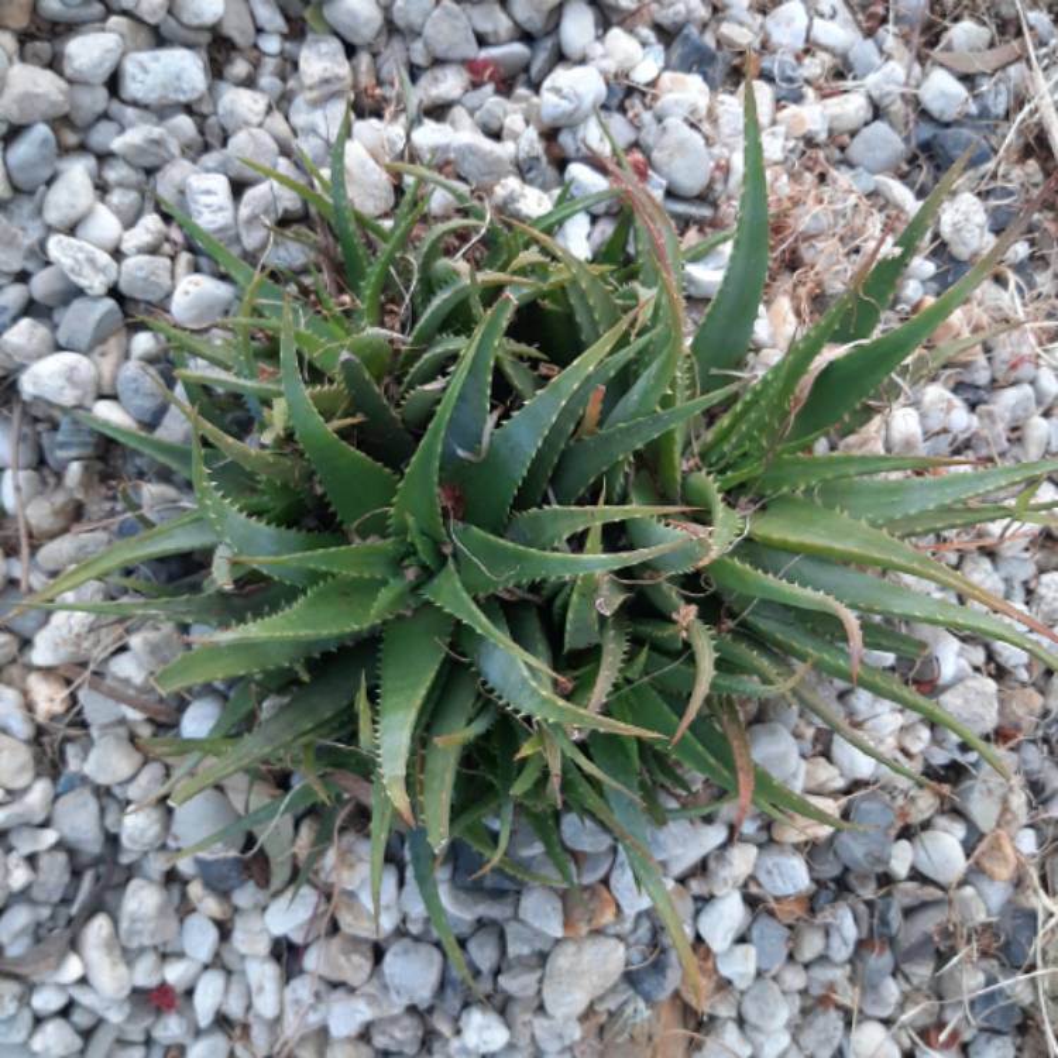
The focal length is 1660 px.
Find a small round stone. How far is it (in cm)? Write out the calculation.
Location: (580, 974)
Opposite edges: (545, 1007), (615, 938)
Apparent span = √((615 - 545)² + (1007 - 938)²) = 98 px
True span ≈ 4.3 cm
Depth = focal length · true span / apparent span = 1660 · 4.3 / 98 = 72.8 cm
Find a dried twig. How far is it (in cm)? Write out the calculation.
Location: (122, 694)
Opposite edges: (57, 666), (178, 721)
Apparent span = √((178 - 57)² + (721 - 666)²) = 133 px
True span ≈ 5.8 cm
Depth = focal length · true span / apparent span = 1660 · 5.8 / 133 = 72.4 cm
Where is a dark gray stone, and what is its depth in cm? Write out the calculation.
Location: (868, 838)
Opposite edges: (858, 873), (878, 797)
Apparent span = √((878 - 858)² + (873 - 797)²) = 79 px
True span ≈ 3.6 cm
Depth = focal length · true span / apparent span = 1660 · 3.6 / 79 = 75.6 cm
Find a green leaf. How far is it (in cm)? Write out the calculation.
Location: (739, 271)
Opposite edges: (717, 387), (751, 82)
Apparent span = √((751 - 717)² + (387 - 82)²) = 307 px
True span ≈ 12.2 cm
Depth = focal length · true span / apparent span = 1660 · 12.2 / 307 = 66.0 cm
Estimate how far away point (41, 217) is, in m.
0.709
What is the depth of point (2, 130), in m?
0.694
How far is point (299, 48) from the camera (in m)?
0.748
